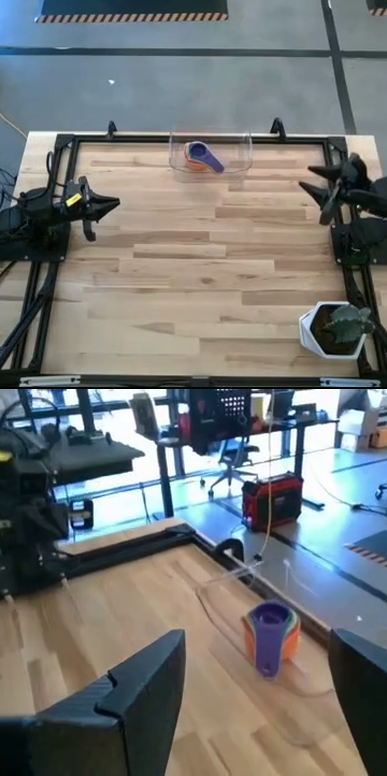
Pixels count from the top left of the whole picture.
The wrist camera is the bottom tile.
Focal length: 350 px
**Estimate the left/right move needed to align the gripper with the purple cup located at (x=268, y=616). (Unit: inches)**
2.0 inches right

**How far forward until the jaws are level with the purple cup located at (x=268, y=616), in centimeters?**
approximately 37.4 centimeters

